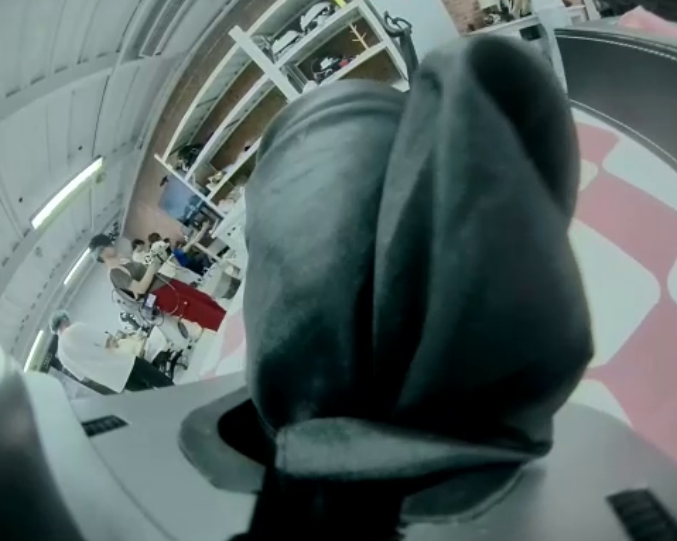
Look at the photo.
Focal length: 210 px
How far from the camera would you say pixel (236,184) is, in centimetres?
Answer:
316.0
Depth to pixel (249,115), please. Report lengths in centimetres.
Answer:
245.4
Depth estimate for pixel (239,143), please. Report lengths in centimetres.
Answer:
281.7
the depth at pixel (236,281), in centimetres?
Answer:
294.3
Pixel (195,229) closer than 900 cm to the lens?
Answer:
Yes
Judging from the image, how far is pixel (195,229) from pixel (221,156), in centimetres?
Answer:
166.3
